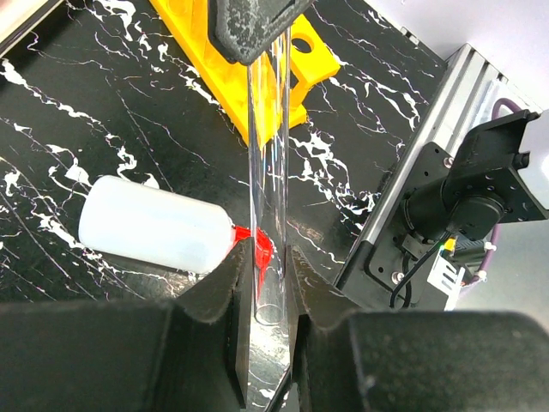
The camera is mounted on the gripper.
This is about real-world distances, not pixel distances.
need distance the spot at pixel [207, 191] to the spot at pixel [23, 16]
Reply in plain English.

Close to 23.0 centimeters.

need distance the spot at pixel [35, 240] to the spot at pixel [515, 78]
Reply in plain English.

Close to 66.6 centimeters.

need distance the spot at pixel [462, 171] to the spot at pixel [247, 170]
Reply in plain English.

Close to 19.7 centimeters.

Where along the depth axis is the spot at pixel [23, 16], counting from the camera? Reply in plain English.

Roughly 30.4 centimeters.

